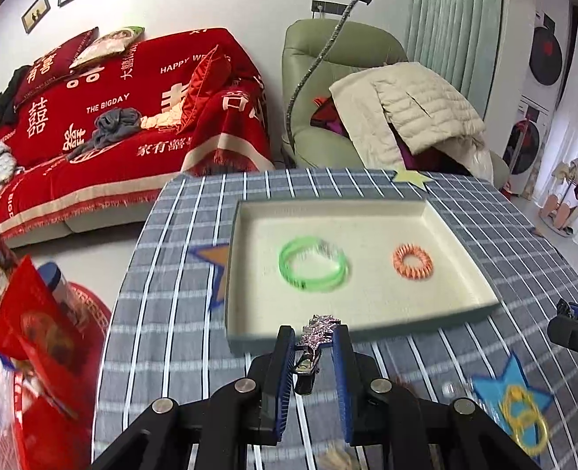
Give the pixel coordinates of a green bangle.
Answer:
(314,263)

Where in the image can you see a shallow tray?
(355, 337)

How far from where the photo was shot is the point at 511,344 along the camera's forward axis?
8.45 inches

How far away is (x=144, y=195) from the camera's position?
3.232 ft

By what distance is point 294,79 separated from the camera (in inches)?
44.04

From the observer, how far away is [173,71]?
123.5cm

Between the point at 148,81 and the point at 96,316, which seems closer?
the point at 96,316

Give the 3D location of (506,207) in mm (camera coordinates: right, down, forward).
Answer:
(487, -77, 471)

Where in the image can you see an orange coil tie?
(413,262)

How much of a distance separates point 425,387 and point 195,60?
167.6 centimetres

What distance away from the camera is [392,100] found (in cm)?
71.3

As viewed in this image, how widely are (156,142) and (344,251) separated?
971 millimetres

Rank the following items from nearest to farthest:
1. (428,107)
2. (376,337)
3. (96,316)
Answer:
(376,337), (96,316), (428,107)

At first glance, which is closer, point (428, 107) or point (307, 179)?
point (307, 179)

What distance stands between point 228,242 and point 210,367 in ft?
0.569

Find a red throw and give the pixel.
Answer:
(113, 108)

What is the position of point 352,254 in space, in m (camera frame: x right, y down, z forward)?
(0.079, 0.023, 0.330)

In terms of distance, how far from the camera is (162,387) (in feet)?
0.639

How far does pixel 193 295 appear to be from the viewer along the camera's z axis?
280 mm

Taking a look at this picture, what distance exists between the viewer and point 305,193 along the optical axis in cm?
45.3

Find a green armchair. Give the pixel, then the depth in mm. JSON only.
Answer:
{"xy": [333, 72], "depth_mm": 1157}

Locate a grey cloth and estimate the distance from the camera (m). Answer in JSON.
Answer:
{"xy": [171, 297], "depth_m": 0.276}

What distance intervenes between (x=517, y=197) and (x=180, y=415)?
9.119 ft
